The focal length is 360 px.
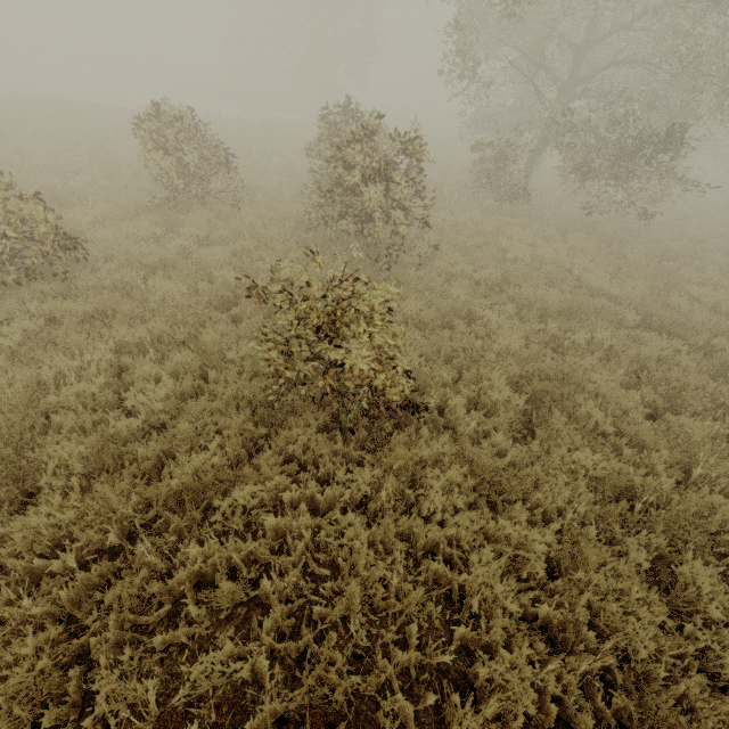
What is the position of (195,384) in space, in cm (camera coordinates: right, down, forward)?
(-239, 28, 515)

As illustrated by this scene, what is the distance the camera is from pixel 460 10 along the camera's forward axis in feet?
45.6

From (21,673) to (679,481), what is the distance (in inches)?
281

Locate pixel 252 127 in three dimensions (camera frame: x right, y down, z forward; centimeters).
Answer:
(-672, -1423, 2184)

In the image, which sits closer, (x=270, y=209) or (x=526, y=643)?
(x=526, y=643)

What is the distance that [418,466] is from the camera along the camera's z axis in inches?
161

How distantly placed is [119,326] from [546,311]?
25.7ft

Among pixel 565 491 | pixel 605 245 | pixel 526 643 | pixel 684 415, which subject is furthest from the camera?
pixel 605 245

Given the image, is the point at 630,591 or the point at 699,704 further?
the point at 630,591

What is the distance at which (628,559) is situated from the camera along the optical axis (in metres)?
3.79

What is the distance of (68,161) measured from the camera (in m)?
12.1

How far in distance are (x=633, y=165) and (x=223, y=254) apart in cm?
1248

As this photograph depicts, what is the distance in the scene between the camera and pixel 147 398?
4.48 m

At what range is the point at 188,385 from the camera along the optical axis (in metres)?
4.87

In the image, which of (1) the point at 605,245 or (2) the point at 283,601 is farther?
(1) the point at 605,245

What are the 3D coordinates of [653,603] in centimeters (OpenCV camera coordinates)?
(269, 222, 340)

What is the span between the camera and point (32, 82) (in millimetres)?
30047

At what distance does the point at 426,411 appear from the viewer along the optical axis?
4.73 m

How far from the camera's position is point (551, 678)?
2.88 metres

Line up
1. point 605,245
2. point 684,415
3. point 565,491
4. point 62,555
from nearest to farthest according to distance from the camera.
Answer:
1. point 62,555
2. point 565,491
3. point 684,415
4. point 605,245

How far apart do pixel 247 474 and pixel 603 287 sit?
922 centimetres

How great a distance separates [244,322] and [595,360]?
6049mm
